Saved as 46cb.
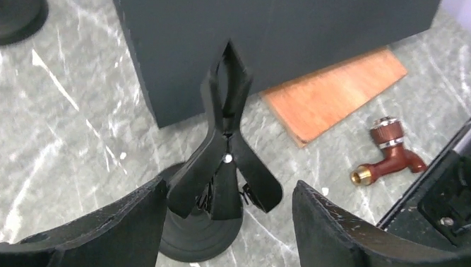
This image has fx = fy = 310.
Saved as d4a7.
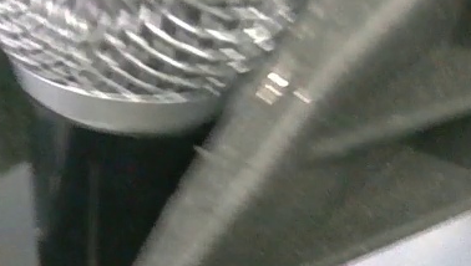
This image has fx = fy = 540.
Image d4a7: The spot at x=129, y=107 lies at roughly 2.6 inches from the camera.
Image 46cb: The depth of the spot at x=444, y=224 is 14.5 inches.
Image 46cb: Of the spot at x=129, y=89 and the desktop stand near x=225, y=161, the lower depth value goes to the desktop stand near x=225, y=161.
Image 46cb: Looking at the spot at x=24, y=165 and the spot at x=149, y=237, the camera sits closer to the spot at x=149, y=237.
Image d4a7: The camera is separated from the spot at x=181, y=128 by 2.7 inches.
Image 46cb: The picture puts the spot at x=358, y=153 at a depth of 15.7 inches.
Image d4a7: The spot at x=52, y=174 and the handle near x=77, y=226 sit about 0.4 inches from each other.
